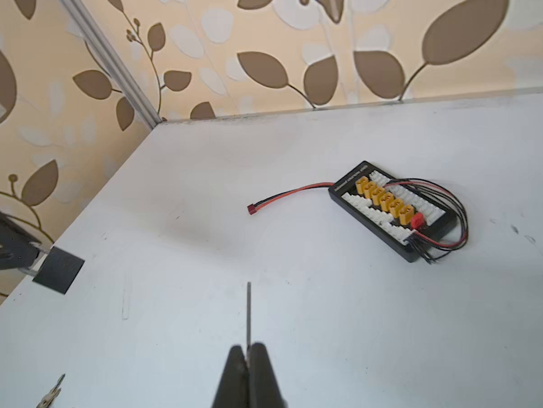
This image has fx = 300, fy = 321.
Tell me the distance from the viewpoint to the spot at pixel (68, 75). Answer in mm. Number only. 698
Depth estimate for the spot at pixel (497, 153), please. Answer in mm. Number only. 389
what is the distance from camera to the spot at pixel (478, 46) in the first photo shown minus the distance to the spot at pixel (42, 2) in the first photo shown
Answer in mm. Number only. -196
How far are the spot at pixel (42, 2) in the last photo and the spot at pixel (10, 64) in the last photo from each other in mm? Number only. 158
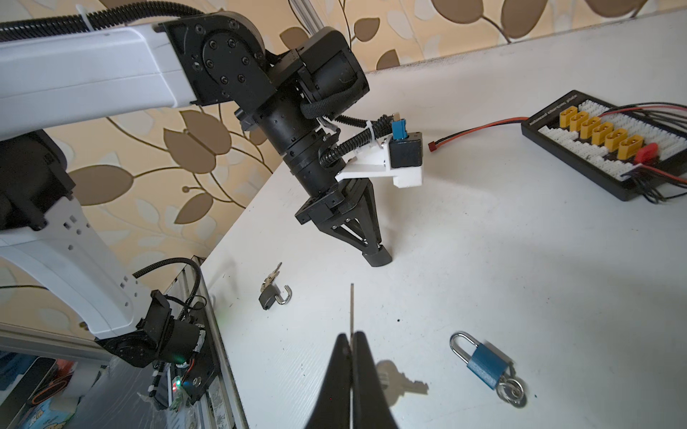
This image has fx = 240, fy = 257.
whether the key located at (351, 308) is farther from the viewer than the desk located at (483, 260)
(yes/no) Yes.
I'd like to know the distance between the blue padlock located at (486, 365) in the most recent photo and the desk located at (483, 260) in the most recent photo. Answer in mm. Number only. 220
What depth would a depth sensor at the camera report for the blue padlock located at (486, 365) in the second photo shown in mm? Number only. 74
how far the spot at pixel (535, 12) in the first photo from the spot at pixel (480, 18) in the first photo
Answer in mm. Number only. 55
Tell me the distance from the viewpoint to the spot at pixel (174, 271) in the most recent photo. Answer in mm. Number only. 695
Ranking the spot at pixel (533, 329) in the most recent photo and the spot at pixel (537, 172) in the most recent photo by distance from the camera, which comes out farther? spot at pixel (537, 172) in the most recent photo
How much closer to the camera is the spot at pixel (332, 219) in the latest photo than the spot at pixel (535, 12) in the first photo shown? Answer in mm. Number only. 118
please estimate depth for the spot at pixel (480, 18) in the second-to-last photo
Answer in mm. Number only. 417
